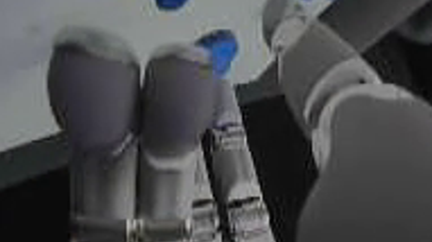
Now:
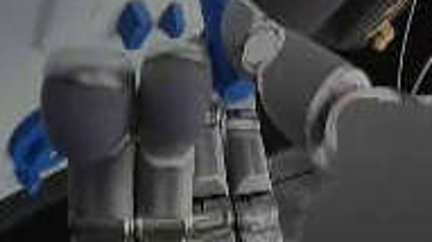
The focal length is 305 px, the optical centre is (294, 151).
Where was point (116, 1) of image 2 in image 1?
out of view
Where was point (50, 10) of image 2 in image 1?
out of view
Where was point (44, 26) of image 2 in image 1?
out of view
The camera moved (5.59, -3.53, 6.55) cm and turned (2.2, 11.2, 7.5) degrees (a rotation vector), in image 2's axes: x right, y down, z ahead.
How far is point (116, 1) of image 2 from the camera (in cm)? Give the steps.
Same point in image 1: out of view, so can't triangulate
Depth ≈ 16.3 cm
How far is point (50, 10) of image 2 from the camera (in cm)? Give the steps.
Same point in image 1: out of view, so can't triangulate
Depth ≈ 12.7 cm
